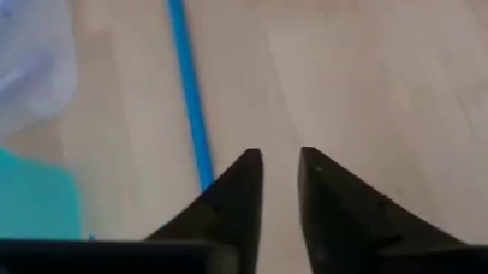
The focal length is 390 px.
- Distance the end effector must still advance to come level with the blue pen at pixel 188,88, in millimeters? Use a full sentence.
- Along where the gripper points, the separation between its tips and the blue pen at pixel 188,88 is 97 millimeters.
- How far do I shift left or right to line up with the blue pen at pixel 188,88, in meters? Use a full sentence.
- Laterally, the blue pen at pixel 188,88 lies away from the gripper tips by 0.041 meters left.
